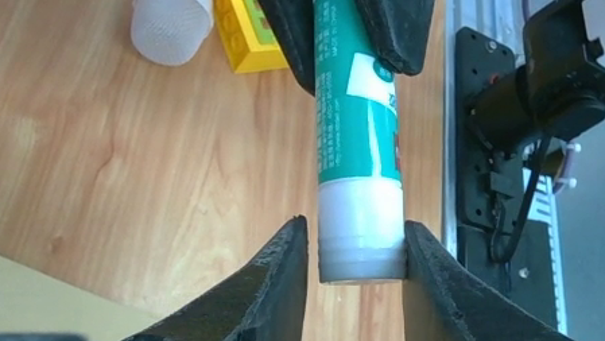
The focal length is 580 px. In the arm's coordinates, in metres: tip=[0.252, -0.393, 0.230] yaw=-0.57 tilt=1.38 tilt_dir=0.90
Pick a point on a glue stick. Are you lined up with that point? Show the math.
Glue stick: at (359, 155)
Spot straight below the gripper: (354, 232)
Error right in the image ≈ -0.013 m
Error up in the image ≈ 0.008 m
Image right, in the arm's axes = (cos(yaw), sin(yaw)) = (cos(-0.57), sin(-0.57)) = (0.842, -0.540)
Image up, in the arm's axes = (-sin(yaw), cos(yaw)) = (0.540, 0.842)
Move = error right * image right + error up * image up = -0.013 * (0.842, -0.540) + 0.008 * (0.540, 0.842) = (-0.007, 0.014) m
Goal = tip + move = (0.252, -0.393) + (-0.007, 0.014) = (0.245, -0.379) m
Length of the move = sqrt((-0.007)^2 + 0.014^2) = 0.016 m
Lined up (within 0.02 m)? 0.016 < 0.02, so yes
